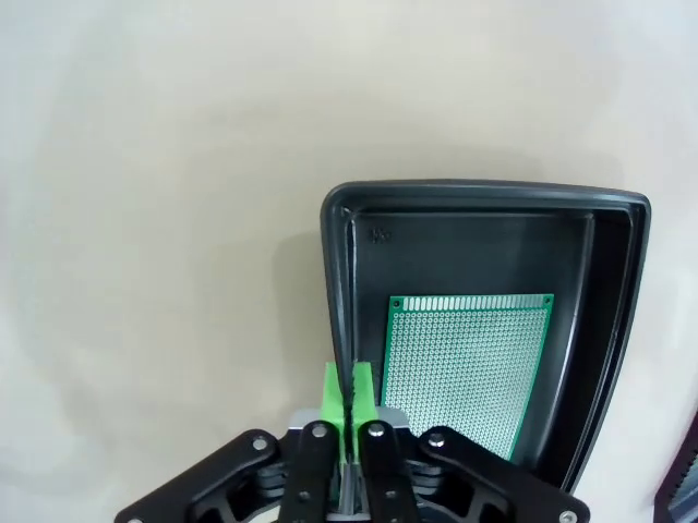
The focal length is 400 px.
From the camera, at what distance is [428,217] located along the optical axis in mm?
150

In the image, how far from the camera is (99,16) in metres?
0.11

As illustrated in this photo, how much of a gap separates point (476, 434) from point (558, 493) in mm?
108

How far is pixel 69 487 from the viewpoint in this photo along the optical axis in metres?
0.17

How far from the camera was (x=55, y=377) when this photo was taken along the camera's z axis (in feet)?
0.50

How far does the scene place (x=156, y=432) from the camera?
0.544ft

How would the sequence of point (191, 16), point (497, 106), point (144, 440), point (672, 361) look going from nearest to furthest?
point (191, 16)
point (497, 106)
point (144, 440)
point (672, 361)

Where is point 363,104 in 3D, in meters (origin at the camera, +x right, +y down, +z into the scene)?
(0.005, -0.060, 0.137)

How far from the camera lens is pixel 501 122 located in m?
0.14

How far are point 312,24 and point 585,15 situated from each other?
128 millimetres

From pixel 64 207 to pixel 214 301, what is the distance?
0.08 meters

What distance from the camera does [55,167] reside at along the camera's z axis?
12.7 centimetres

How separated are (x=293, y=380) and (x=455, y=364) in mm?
73

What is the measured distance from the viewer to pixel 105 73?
0.394 feet

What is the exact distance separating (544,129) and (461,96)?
0.134 feet

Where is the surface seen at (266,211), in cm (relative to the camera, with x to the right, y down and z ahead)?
(-3.1, -2.0, 14.4)

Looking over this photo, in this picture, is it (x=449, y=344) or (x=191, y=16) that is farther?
(x=449, y=344)

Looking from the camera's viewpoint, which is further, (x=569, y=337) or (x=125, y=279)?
(x=569, y=337)

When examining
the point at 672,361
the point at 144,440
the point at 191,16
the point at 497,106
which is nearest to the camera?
the point at 191,16

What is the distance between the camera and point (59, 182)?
0.13m

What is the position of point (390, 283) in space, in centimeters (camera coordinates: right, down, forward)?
(1.7, 0.7, 15.6)

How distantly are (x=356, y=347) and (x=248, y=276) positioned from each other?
5.3 cm

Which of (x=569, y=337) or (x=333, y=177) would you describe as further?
(x=569, y=337)
